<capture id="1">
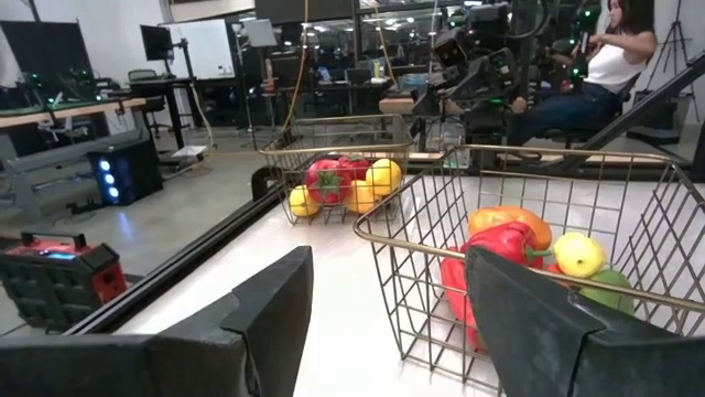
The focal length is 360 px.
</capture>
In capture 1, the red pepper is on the right.
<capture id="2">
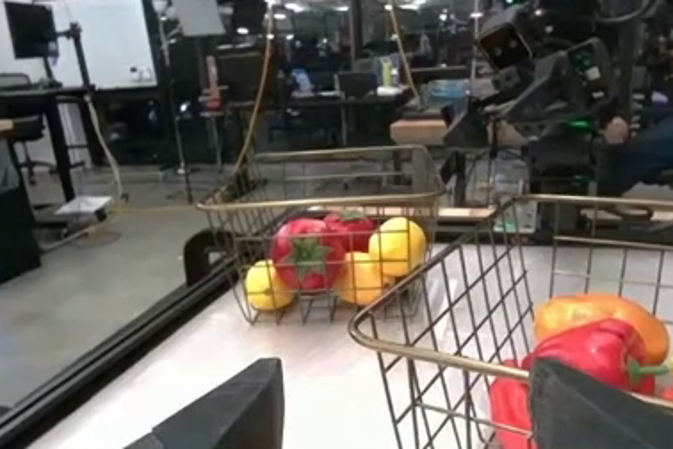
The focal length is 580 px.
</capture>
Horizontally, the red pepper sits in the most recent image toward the right.
